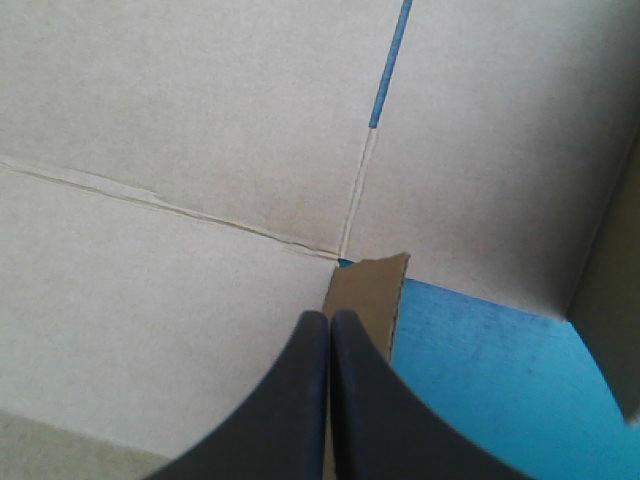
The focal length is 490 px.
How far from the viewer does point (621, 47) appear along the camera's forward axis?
0.676 feet

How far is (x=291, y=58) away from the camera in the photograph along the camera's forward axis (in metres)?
0.216

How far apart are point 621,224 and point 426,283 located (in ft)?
0.266

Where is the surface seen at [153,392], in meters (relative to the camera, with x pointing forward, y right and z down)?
(0.240, -0.080, 0.085)

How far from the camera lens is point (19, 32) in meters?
0.222

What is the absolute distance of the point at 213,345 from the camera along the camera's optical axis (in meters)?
0.236

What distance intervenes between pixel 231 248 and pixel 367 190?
0.224 feet

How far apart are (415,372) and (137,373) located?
133mm

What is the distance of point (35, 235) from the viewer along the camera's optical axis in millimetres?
233

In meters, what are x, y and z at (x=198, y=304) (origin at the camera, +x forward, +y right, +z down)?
(0.234, -0.057, 0.041)

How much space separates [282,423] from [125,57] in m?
0.196

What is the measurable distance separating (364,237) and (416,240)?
24 mm

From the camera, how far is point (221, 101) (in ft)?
0.724

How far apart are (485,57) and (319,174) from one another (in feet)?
0.282

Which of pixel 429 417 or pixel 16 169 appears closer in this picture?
pixel 429 417

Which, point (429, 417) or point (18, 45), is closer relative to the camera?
point (429, 417)

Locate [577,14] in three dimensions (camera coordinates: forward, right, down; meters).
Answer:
(0.205, 0.106, -0.083)

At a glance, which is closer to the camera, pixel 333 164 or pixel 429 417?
pixel 429 417

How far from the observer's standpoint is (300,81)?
217 mm

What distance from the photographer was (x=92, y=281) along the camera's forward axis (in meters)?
0.234

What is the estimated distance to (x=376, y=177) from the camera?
221 millimetres
